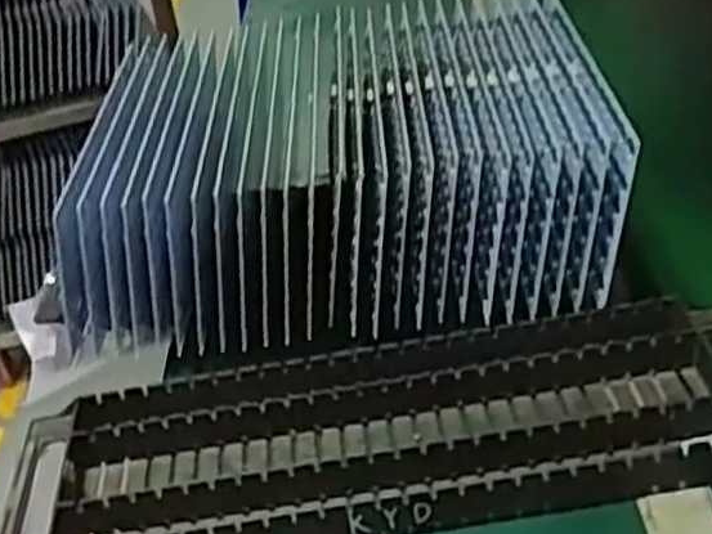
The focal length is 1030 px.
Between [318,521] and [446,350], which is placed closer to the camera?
[318,521]

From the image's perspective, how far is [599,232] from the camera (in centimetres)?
68.7

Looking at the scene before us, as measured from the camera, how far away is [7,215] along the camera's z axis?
6.311 ft

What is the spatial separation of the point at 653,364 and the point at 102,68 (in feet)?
4.486

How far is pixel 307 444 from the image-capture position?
2.173ft

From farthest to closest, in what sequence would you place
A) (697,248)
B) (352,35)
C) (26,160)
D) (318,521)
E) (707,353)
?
(26,160)
(697,248)
(352,35)
(707,353)
(318,521)

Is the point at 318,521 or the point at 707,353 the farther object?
the point at 707,353

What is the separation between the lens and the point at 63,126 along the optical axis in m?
1.790

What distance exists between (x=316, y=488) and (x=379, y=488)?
1.71 inches

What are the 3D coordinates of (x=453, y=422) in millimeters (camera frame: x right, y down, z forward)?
(63, 101, 668)

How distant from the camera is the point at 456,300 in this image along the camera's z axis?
728mm

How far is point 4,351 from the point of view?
1.941 m

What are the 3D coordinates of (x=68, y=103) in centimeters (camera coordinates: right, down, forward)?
(-50.3, -28.6, 179.6)

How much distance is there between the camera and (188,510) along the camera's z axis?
598 millimetres

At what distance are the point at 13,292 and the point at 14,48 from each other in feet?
1.559

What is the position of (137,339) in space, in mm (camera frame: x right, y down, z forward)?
(-161, 53, 755)

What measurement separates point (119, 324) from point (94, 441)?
116 millimetres

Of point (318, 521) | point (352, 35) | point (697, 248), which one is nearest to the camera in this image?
point (318, 521)

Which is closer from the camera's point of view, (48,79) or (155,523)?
(155,523)

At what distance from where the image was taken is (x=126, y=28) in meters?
1.764

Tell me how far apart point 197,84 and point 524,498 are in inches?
19.51

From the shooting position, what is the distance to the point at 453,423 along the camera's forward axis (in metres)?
0.669

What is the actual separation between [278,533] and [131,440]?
0.138 m
